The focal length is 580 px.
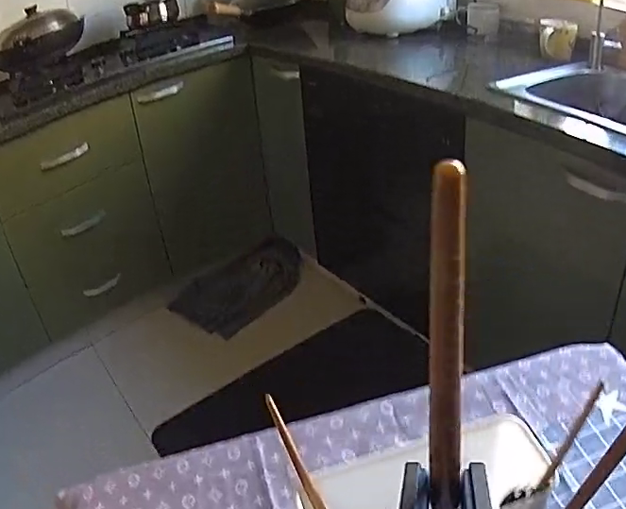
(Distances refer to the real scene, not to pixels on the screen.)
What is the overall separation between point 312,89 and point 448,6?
481 mm

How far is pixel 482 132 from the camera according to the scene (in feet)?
3.563

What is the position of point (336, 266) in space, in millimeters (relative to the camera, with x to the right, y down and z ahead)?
(74, 38, 1834)

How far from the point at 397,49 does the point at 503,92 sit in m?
0.438

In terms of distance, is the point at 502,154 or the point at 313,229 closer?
the point at 502,154

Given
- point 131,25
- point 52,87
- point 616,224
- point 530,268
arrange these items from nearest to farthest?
point 616,224, point 530,268, point 52,87, point 131,25

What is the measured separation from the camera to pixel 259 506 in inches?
18.80

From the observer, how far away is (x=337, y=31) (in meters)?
1.692

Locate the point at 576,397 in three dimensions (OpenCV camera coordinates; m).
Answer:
(0.262, 0.141, 0.527)

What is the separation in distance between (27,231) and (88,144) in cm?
29.9

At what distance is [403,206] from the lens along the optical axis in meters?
1.408

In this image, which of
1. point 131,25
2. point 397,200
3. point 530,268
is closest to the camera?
point 530,268

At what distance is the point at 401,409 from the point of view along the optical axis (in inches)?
21.70

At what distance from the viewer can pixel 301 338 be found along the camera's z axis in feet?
5.716

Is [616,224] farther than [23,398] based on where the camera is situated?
No

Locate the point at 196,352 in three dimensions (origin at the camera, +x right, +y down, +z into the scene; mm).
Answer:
(-364, 291, 1759)

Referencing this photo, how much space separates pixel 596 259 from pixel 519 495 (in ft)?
2.593

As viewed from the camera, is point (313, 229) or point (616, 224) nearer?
point (616, 224)

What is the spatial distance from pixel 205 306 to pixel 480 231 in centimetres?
103.8

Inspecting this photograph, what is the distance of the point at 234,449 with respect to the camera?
0.536 metres

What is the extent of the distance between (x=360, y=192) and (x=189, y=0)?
114.4 cm

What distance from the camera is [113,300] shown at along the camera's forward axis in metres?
1.846

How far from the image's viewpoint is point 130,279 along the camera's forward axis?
6.086 ft
